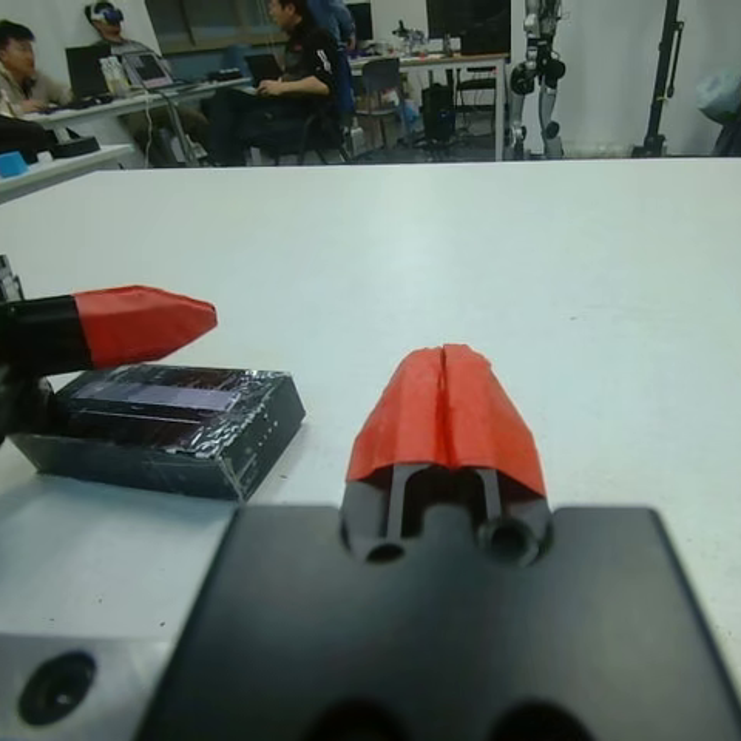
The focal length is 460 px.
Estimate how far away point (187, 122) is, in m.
2.526
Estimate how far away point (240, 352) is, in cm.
27.9
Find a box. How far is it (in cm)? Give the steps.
Position in the image: (164, 451)
Opposite edges: (46, 422), (293, 438)
Span in pixels = sqrt((293 - 46)^2 + (438 - 422)^2) = 248 px
Real span ≈ 10.3 cm
Depth = focal length * real span / span in pixels = 460 * 10.3 / 248 = 19.1 cm
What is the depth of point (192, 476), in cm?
17.9
